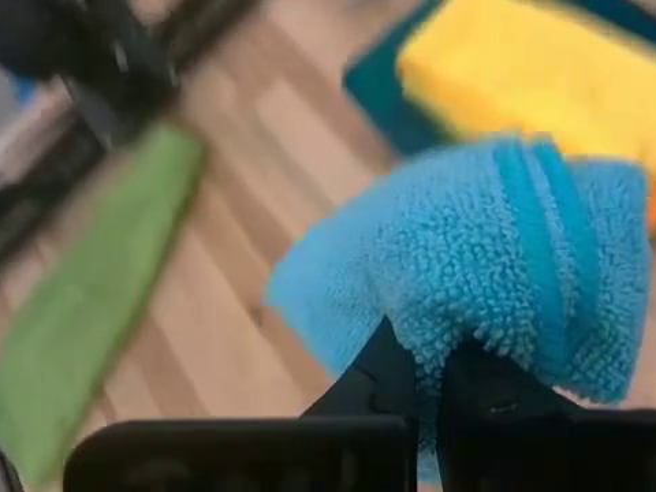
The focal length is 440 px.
Operator: Camera-to-point at 320,131 range?
Robot: 44 centimetres or so.
Operator: the depth at the point at 23,213?
Robot: Roughly 56 centimetres.
Operator: the depth at the point at 637,286?
Robot: About 9 centimetres from the camera.
Operator: The point at 450,116 and the point at 380,257: which is further from the camera?
Robot: The point at 450,116, by depth.
Operator: For this image, determine the depth of the point at 602,217.
Robot: Depth: 9 centimetres.
Operator: Range to the point at 413,239?
Robot: Roughly 9 centimetres from the viewpoint.
